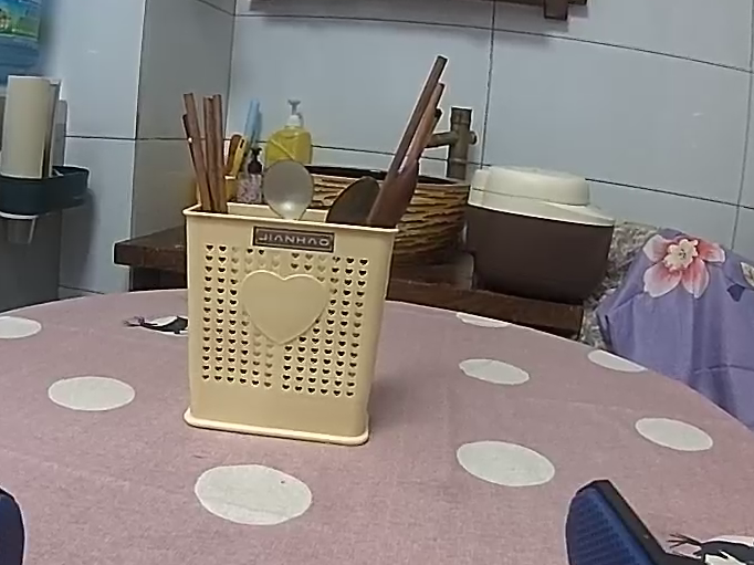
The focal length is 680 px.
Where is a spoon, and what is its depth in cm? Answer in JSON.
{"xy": [284, 181], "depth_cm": 47.7}
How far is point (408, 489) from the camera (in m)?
0.418
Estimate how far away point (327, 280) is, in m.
0.450
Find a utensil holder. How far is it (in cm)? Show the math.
Pixel: (284, 346)
Opposite edges: (189, 311), (378, 335)
Size in the image = sqrt((378 - 189)**2 + (335 - 311)**2) = 191 px
Real size ~ 13.1 cm
Depth = focal length * real size / size in the image = 680 * 13.1 / 191 = 46.6 cm
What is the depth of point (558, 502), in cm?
40.3
